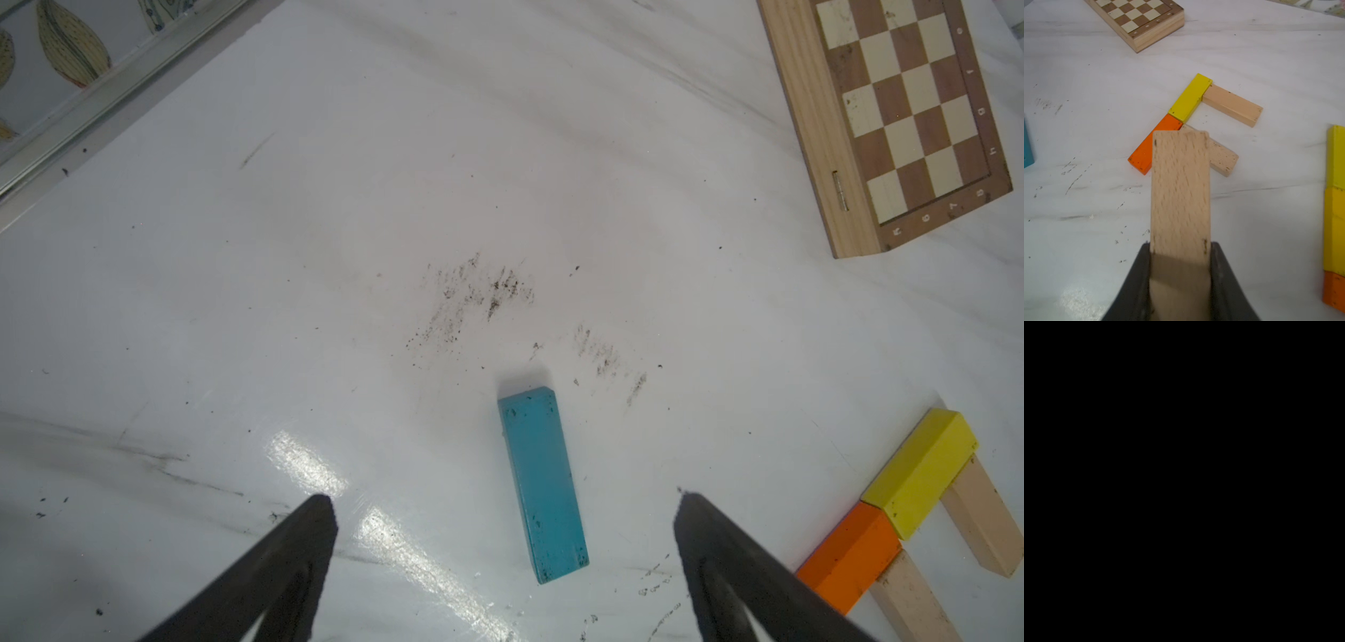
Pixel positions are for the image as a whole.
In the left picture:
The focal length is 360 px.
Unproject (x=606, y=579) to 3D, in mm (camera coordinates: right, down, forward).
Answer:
(58, 144, 208)

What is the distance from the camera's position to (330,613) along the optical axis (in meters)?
0.179

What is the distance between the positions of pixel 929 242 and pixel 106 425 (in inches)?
20.18

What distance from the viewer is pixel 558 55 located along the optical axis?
209mm

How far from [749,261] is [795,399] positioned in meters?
0.092

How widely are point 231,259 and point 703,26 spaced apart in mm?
302

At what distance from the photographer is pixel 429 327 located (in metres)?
0.191

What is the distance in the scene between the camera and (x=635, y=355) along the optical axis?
215 mm

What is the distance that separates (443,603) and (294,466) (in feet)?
0.336

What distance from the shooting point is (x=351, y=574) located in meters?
0.181

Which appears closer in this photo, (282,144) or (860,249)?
(282,144)

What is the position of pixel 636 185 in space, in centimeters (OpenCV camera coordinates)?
(7.8, -7.1, 21.7)

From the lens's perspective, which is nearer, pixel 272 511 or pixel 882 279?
pixel 272 511

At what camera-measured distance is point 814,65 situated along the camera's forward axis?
0.220 metres

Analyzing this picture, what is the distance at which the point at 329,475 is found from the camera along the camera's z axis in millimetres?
180

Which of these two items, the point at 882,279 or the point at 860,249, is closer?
the point at 860,249

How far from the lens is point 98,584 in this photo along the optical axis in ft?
0.526
